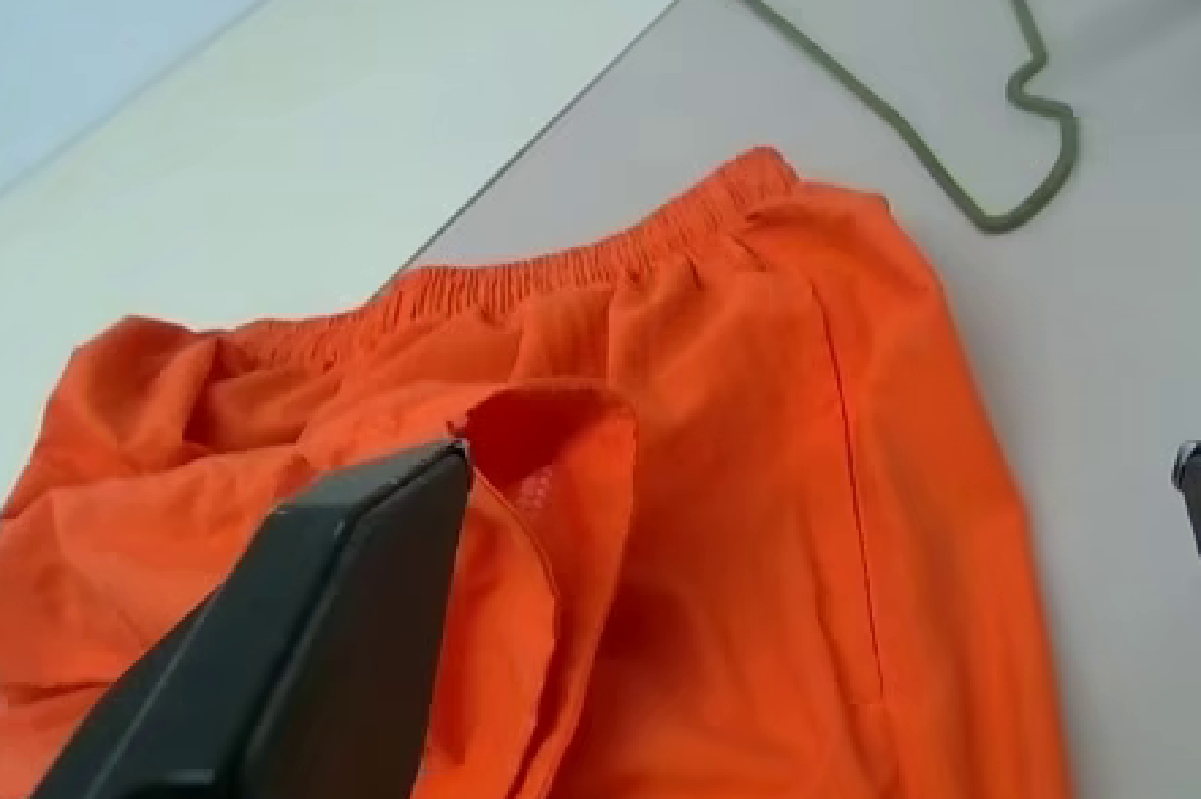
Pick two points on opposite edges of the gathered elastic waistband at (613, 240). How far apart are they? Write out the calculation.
True size ≈ 17.5 cm
Endpoints: (273, 358), (797, 177)
Size in the image = √((797 − 273)² + (358 − 177)²) = 554 px
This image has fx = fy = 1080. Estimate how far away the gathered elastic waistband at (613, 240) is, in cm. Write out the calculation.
Depth = focal length × true size ÷ size in the image = 1080 × 17.5 ÷ 554 = 34.1 cm
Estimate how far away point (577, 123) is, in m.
0.421
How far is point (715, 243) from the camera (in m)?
0.326
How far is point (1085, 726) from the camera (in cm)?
21.3
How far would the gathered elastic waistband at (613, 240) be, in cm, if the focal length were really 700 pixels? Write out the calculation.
Depth = focal length × true size ÷ size in the image = 700 × 17.5 ÷ 554 = 22.1 cm
